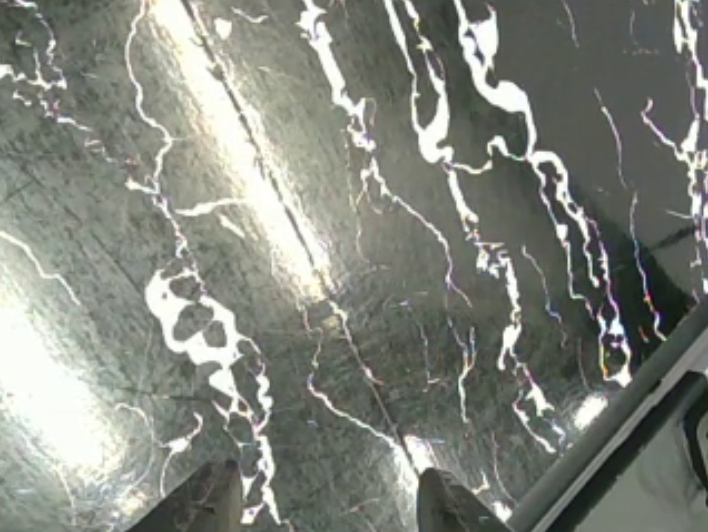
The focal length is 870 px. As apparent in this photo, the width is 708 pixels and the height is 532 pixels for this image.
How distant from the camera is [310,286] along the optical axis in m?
0.33

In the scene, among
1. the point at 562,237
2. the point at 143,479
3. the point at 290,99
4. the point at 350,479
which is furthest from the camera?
the point at 562,237

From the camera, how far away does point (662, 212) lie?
1.521 feet

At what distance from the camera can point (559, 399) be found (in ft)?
1.40

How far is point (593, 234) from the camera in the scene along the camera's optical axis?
0.43 metres

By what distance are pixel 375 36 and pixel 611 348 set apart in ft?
0.69

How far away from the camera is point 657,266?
46.6cm

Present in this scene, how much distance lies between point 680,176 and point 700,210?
0.03 metres

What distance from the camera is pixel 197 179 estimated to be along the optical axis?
0.29m

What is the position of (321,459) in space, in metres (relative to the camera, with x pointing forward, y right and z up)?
(0.337, -0.013, -0.077)

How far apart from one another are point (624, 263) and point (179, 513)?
0.37 meters

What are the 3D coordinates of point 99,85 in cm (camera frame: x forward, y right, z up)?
(27.2, -7.8, 5.4)

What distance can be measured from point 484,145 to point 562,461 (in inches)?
6.64

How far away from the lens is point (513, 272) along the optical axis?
0.40m

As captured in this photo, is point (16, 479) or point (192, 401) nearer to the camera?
point (16, 479)

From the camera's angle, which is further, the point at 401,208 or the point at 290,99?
the point at 401,208

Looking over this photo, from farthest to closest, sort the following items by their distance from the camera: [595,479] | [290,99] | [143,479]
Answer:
[595,479] → [290,99] → [143,479]

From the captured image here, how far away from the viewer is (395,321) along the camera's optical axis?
35.4 centimetres

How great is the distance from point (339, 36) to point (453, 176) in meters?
0.08

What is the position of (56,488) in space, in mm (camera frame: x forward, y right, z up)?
(271, -96, -71)

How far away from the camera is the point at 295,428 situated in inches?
12.88

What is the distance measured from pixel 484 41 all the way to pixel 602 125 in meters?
0.09

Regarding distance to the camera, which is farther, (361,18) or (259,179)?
(361,18)
